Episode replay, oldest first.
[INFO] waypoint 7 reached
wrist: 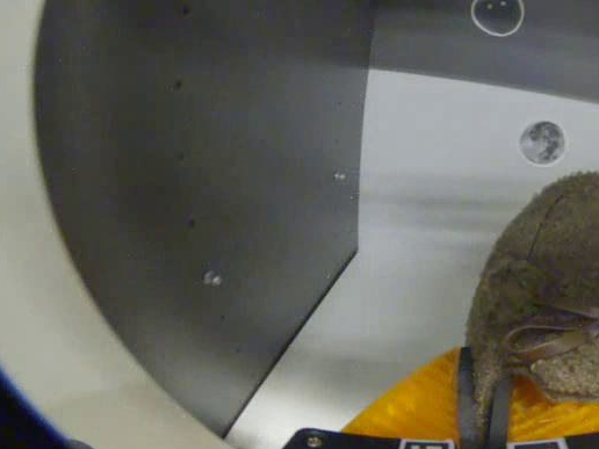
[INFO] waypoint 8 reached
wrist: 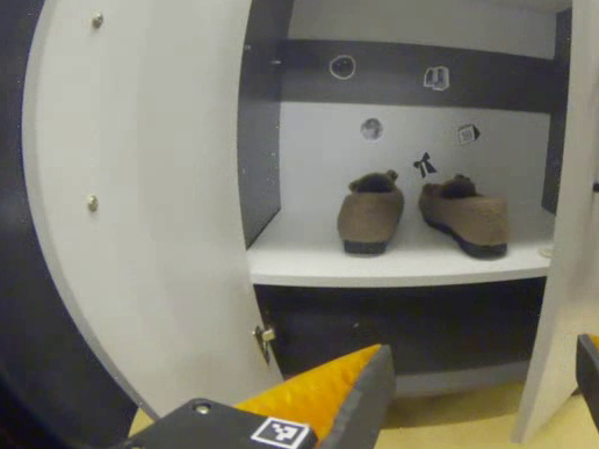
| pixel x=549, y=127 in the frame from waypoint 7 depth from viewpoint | 26 cm |
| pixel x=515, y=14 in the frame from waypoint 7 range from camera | 23 cm |
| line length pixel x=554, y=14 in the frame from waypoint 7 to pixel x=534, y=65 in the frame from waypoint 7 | 6 cm |
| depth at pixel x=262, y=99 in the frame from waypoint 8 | 51 cm |
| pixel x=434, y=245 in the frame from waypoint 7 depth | 37 cm |
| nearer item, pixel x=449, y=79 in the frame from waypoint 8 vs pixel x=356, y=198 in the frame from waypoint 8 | pixel x=356, y=198 in the frame from waypoint 8 |
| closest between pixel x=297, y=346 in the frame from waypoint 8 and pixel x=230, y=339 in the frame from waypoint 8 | pixel x=230, y=339 in the frame from waypoint 8 |
